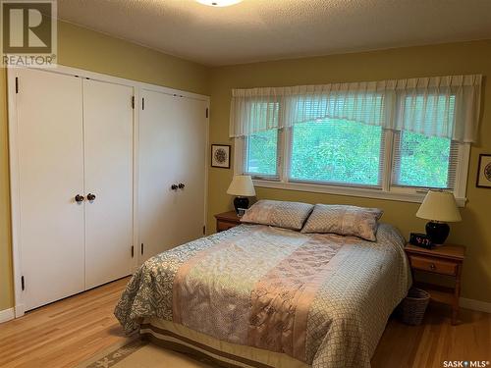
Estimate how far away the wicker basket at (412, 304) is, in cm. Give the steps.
Edge pixels: (419, 288), (407, 324)
Real size ~ 30.8 cm
Size in the image = sqrt((419 - 407)**2 + (324 - 288)**2) = 38 px
Focal length ~ 360 px
Distance from the camera = focal length * real size / size in the image = 360 * 30.8 / 38 = 291.8 cm
